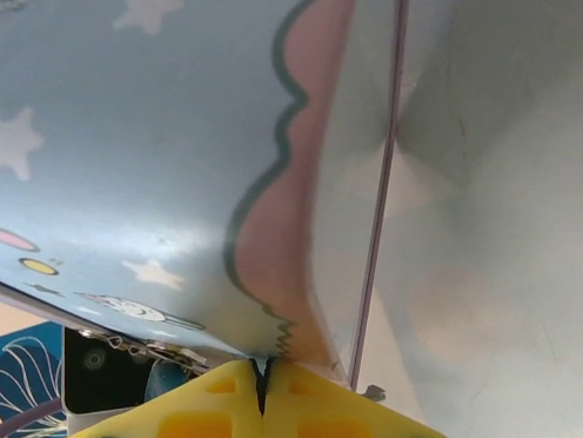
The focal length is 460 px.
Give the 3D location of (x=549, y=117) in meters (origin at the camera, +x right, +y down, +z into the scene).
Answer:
(0.068, -0.027, 0.127)

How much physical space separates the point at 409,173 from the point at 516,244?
7.3 centimetres

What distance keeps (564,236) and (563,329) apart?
0.032m

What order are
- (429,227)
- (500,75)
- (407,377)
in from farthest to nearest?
(407,377), (429,227), (500,75)

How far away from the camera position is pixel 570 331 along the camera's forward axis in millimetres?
145

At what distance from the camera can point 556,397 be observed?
161mm

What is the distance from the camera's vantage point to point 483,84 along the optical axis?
149 millimetres

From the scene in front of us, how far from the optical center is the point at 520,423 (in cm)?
19.0

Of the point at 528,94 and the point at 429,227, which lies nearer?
the point at 528,94

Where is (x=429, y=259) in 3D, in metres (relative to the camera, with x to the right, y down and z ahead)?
(0.067, 0.020, 0.229)

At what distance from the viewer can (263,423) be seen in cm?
6.8

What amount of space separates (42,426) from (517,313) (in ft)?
2.448

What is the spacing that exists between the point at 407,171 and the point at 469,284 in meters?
0.060

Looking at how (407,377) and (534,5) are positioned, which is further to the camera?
(407,377)

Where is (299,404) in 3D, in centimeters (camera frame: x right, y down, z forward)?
(0.1, 3.0, 7.3)

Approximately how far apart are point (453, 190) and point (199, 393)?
0.143 metres

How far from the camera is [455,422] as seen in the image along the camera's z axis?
25.8 centimetres

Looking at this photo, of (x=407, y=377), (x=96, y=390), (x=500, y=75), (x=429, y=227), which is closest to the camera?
(x=500, y=75)

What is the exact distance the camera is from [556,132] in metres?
0.127

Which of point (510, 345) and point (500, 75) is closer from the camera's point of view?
point (500, 75)

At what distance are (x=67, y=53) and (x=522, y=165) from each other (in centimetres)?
13.0

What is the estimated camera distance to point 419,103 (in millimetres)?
193

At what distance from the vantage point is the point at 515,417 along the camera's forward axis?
0.193 m
